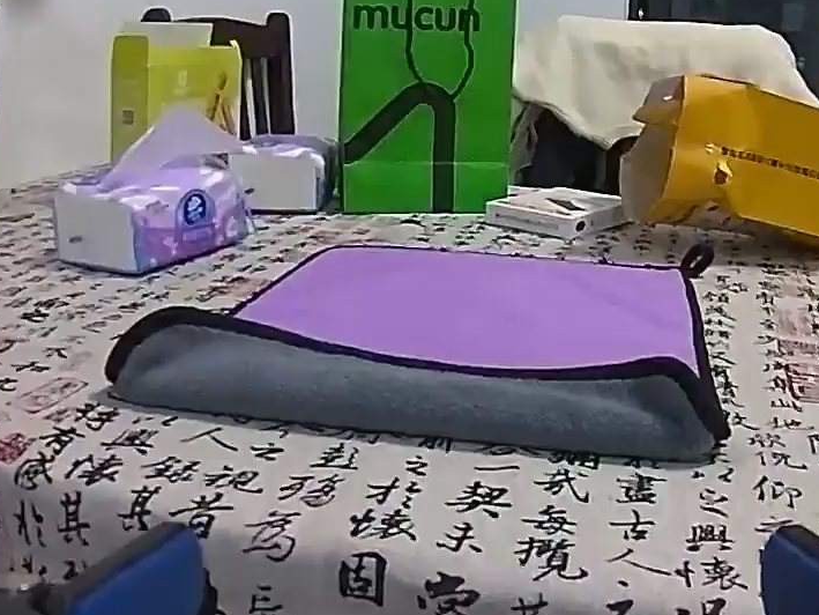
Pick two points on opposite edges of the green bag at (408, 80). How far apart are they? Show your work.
Actual size ~ 17.3 cm
Edge pixels: (341, 79), (510, 84)
Apparent size = sqrt((510 - 341)**2 + (84 - 79)**2) = 169 px
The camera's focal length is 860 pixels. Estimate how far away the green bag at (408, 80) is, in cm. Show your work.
Distance from the camera = focal length * actual size / apparent size = 860 * 17.3 / 169 = 88.0 cm
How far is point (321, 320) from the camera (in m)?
0.521
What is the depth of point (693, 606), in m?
0.268
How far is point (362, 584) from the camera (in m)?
0.290
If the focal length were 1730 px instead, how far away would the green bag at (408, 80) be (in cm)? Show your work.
Distance from the camera = focal length * actual size / apparent size = 1730 * 17.3 / 169 = 177.1 cm
